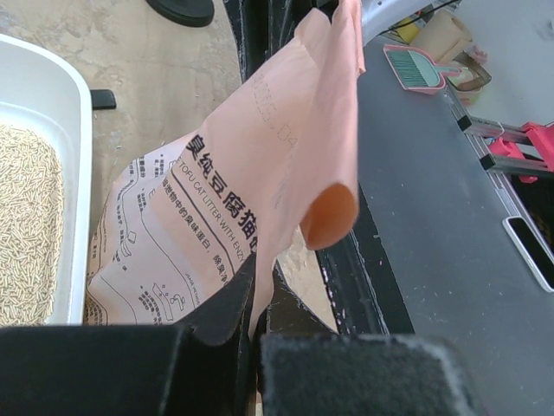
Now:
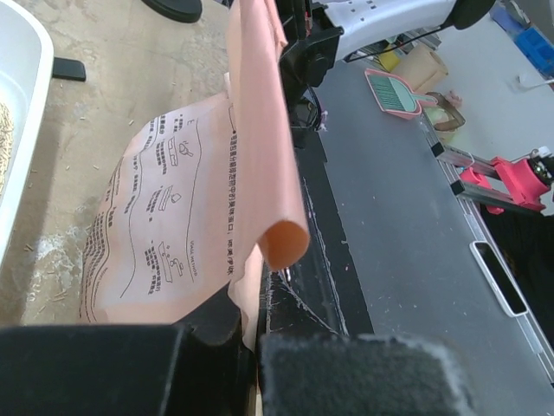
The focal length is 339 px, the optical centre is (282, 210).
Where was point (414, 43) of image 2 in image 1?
[435, 11]
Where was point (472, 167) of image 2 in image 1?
[502, 137]
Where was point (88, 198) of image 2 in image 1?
hidden
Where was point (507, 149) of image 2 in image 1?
[540, 104]
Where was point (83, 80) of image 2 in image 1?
[114, 107]
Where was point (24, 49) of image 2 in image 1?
[63, 95]
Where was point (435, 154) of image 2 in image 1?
[462, 128]
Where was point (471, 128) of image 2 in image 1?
[498, 85]
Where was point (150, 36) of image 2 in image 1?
[168, 49]
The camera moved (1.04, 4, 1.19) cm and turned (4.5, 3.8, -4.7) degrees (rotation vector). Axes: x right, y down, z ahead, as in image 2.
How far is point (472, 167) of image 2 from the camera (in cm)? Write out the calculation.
Match in image 1: (502, 137)
Lens distortion: small
With the camera's turn undone = (502, 137) rotated by (-4.5, -3.8, 4.7) degrees = (473, 183)
Shift in y = 183 − 167 = 16 px
Pixels from centre = 183 − 210 = -27 px
Depth = (focal length × move down − pixels from centre × move ahead) / shift = (339 × 4 − (-27) × 1.19) / 16 = (1356 − (-32.13)) / 16 = 1388.13 / 16 = 86.8 cm
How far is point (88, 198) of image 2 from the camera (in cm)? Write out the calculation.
Match in image 1: hidden, so can't triangulate
Estimated depth ≈ 31.3 cm
